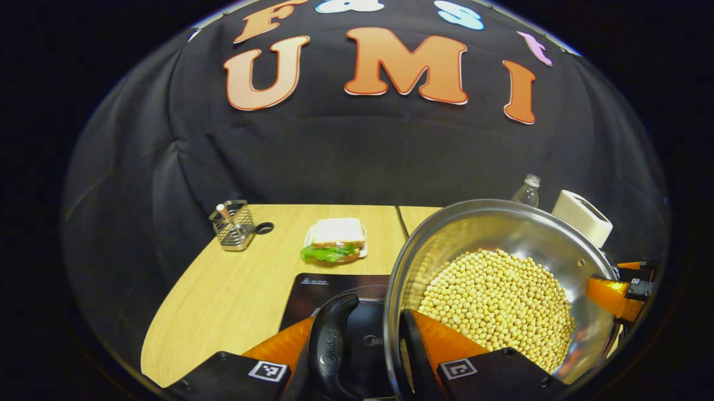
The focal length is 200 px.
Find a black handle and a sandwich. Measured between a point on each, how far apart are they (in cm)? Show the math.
Black handle: pixel (327, 348), depth: about 8.3 cm
Sandwich: pixel (336, 234), depth: about 40.4 cm
Difference across the image: about 5.5 cm
Depth difference = 40.4 - 8.3 = 32.1 cm
Distance = sqrt(difference across the image^2 + depth difference^2) = sqrt(5.5^2 + 32.1^2) = 32.6 cm
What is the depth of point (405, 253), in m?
0.130
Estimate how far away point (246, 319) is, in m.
0.262
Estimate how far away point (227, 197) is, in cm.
69.1
